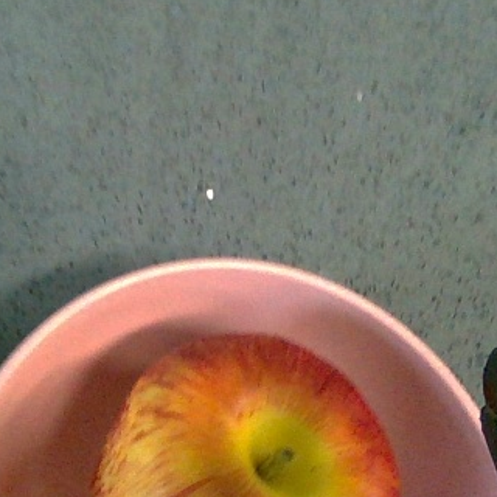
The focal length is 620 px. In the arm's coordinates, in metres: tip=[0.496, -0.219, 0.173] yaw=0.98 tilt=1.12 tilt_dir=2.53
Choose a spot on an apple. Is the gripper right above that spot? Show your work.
Apple: pixel (247, 474)
Going straight down, the gripper lands at: (183, 433)
Offset right in the picture: about 0.014 m
Offset up in the picture: about -0.008 m
Picture right, in the arm's axes = (cos(yaw), sin(yaw)) = (cos(0.98), sin(0.98)) = (0.557, 0.830)
Picture up, in the arm's axes = (-sin(yaw), cos(yaw)) = (-0.830, 0.557)
Move = offset right * picture right + offset up * picture up = 0.014 * (0.557, 0.830) + (-0.008) * (-0.830, 0.557) = (0.014, 0.007) m
Target = tip + move = (0.496, -0.219) + (0.014, 0.007) = (0.510, -0.212) m
Length of the move = sqrt(0.014^2 + 0.007^2) = 0.016 m
Lined up (within 0.02 m)? 0.016 < 0.02, so yes
